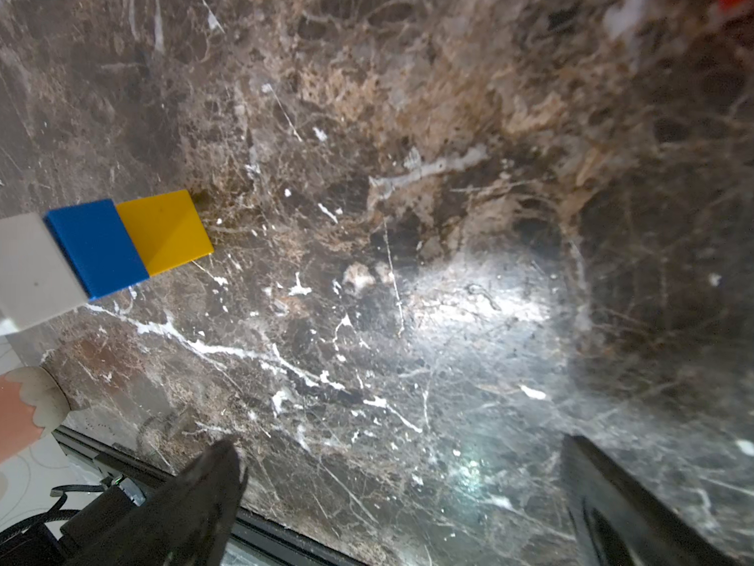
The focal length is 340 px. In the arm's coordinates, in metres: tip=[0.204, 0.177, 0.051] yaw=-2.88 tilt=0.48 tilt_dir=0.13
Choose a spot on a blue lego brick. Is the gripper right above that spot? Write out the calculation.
Blue lego brick: pixel (88, 231)
Where the gripper would land: (454, 362)
Gap right in the image ≈ -0.121 m
Gap up in the image ≈ 0.048 m
Image right, in the arm's axes = (cos(yaw), sin(yaw)) = (cos(-2.88), sin(-2.88)) = (-0.966, -0.259)
Image up, in the arm's axes = (-sin(yaw), cos(yaw)) = (0.259, -0.966)
Move = gap right · image right + gap up · image up = -0.121 · (-0.966, -0.259) + 0.048 · (0.259, -0.966) = (0.129, -0.015) m
Goal = tip + move = (0.204, 0.177) + (0.129, -0.015) = (0.333, 0.162) m
Length of the move = √(0.129² + (-0.015)²) = 0.130 m
Lined up (within 0.02 m)? 0.130 ≥ 0.02, so no
